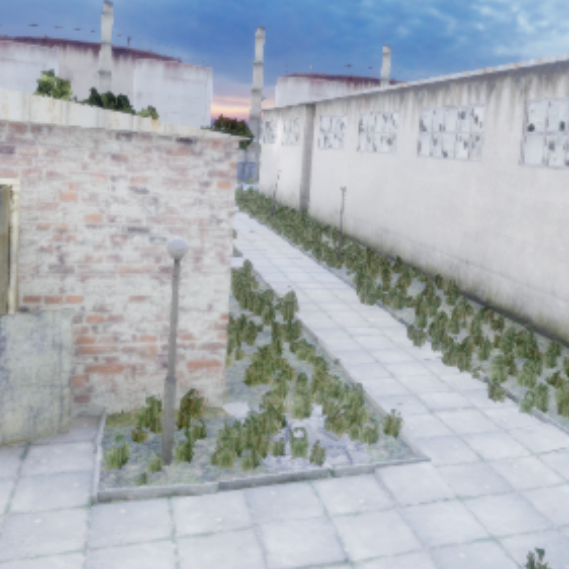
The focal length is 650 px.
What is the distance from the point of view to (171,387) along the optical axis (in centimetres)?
1037

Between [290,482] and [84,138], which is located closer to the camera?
[290,482]

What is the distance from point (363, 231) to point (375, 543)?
1019 inches

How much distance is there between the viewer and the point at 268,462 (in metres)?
10.7

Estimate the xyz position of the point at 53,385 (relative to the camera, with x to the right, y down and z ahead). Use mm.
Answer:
(-3449, 1481, 10980)

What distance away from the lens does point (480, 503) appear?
9568 mm

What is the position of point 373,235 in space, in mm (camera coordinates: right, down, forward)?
(4620, -2537, 32158)

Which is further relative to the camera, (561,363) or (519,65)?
(519,65)

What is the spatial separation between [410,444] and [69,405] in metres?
5.54

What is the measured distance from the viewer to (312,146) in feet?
143

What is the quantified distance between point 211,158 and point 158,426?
465cm

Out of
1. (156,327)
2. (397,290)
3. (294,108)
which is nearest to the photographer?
(156,327)

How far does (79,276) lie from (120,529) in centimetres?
449

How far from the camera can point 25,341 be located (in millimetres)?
10599

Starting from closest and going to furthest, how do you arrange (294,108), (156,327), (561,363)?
(156,327) → (561,363) → (294,108)

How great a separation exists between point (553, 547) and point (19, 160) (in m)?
9.89

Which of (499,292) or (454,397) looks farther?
(499,292)

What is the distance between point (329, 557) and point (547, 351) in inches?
402

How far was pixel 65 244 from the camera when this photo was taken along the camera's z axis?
457 inches

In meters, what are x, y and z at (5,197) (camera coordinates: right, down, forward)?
(-4.29, -1.45, 10.96)

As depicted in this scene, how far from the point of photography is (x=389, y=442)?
11.5m

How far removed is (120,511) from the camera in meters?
9.40

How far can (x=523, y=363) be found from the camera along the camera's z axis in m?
15.9
